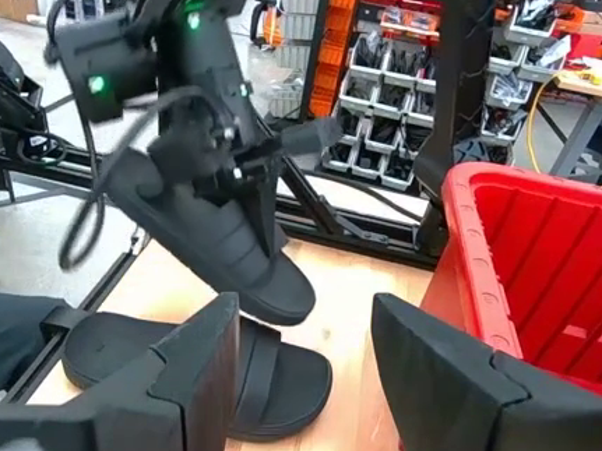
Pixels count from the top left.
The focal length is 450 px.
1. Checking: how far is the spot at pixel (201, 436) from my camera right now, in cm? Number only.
6.7
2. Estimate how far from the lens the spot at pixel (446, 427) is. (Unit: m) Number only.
0.073
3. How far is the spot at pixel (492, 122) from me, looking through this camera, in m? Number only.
2.079
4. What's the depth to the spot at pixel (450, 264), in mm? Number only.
361
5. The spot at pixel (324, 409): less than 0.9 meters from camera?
yes
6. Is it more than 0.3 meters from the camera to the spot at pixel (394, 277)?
yes
